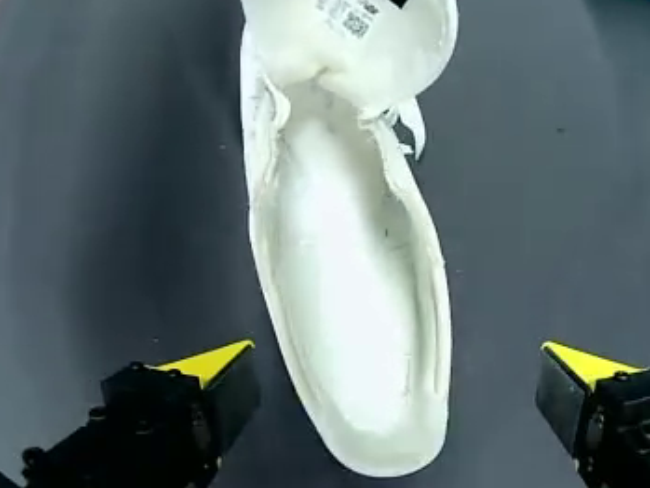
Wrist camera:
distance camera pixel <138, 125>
259 millimetres.

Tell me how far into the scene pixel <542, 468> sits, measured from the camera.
226 millimetres.

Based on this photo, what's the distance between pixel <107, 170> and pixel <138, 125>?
41 millimetres.

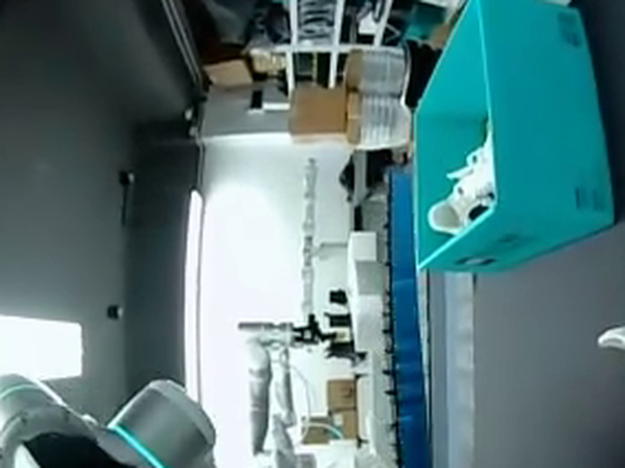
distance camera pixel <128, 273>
5006 millimetres.

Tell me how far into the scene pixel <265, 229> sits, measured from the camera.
5039 millimetres.

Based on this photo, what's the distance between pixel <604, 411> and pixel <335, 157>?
4714 millimetres.

